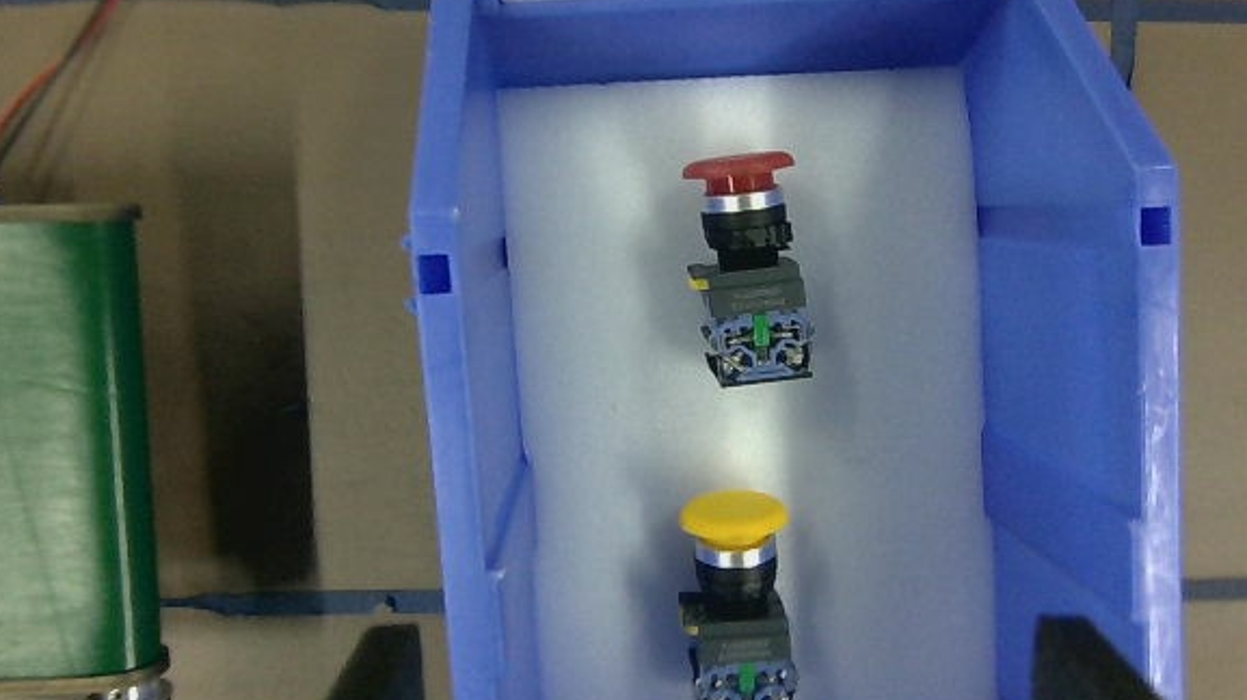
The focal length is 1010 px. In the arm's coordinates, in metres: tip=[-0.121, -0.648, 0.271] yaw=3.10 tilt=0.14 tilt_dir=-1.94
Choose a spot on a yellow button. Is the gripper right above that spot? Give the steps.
Yellow button: pixel (733, 519)
Going straight down, the gripper lands at: (656, 440)
Offset right in the image ~ 0.027 m
Offset up in the image ~ -0.027 m
Image right, in the arm's axes = (cos(yaw), sin(yaw)) = (cos(3.10), sin(3.10)) = (-0.999, 0.042)
Image up, in the arm's axes = (-sin(yaw), cos(yaw)) = (-0.042, -0.999)
Move = offset right * image right + offset up * image up = 0.027 * (-0.999, 0.042) + (-0.027) * (-0.042, -0.999) = (-0.026, 0.028) m
New position = tip + move = (-0.121, -0.648) + (-0.026, 0.028) = (-0.147, -0.620) m
Length of the move = sqrt((-0.026)**2 + 0.028**2) = 0.038 m
Lined up (within 0.02 m)? 0.038 >= 0.02, so no
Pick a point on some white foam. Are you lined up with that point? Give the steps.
White foam: pixel (867, 448)
Going straight down, the gripper lands at: (656, 440)
Offset right in the image ~ 0.083 m
Offset up in the image ~ -0.005 m
Image right, in the arm's axes = (cos(yaw), sin(yaw)) = (cos(3.10), sin(3.10)) = (-0.999, 0.042)
Image up, in the arm's axes = (-sin(yaw), cos(yaw)) = (-0.042, -0.999)
Move = offset right * image right + offset up * image up = 0.083 * (-0.999, 0.042) + (-0.005) * (-0.042, -0.999) = (-0.083, 0.008) m
New position = tip + move = (-0.121, -0.648) + (-0.083, 0.008) = (-0.204, -0.640) m
Length of the move = sqrt((-0.083)**2 + 0.008**2) = 0.083 m
Lined up (within 0.02 m)? 0.083 >= 0.02, so no
